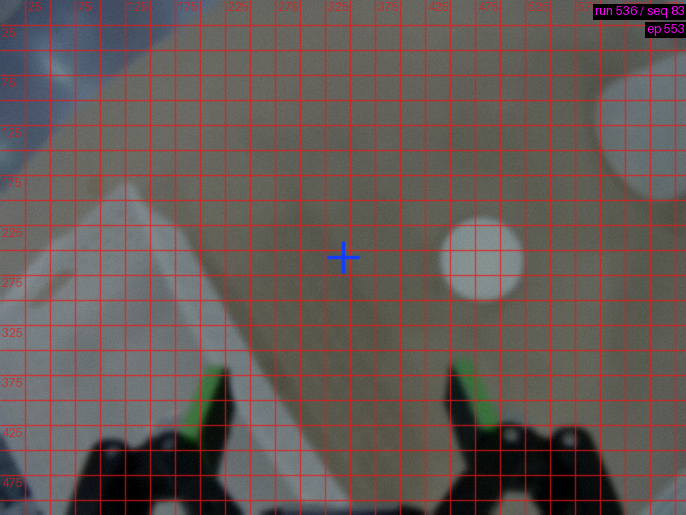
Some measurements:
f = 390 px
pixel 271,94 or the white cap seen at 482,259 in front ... white cap seen at 482,259
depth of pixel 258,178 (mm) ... 271
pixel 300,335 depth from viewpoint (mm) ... 254
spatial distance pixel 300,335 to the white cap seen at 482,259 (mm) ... 130
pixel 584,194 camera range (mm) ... 245
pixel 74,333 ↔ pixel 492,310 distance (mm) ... 329
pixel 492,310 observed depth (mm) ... 243
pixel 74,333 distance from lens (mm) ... 272
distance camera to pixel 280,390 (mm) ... 251
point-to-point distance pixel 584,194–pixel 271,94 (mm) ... 250
